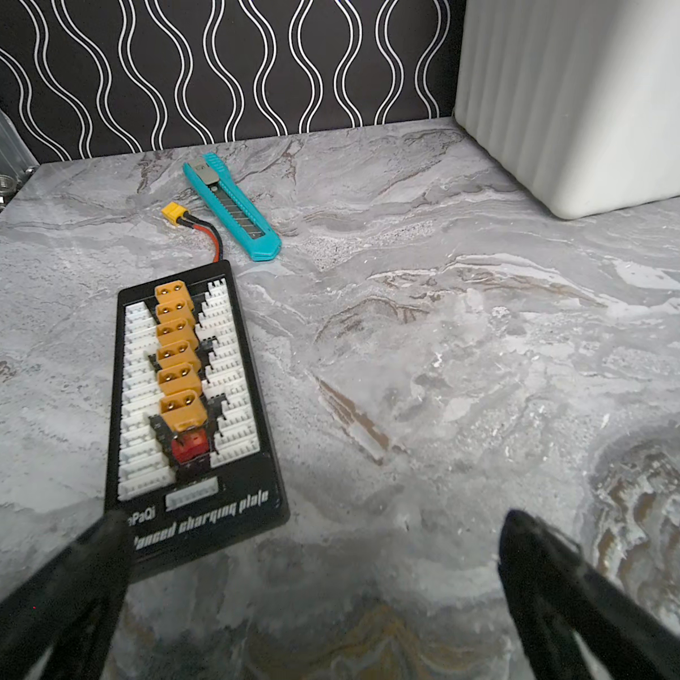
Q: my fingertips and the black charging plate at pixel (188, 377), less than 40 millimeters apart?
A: Nope
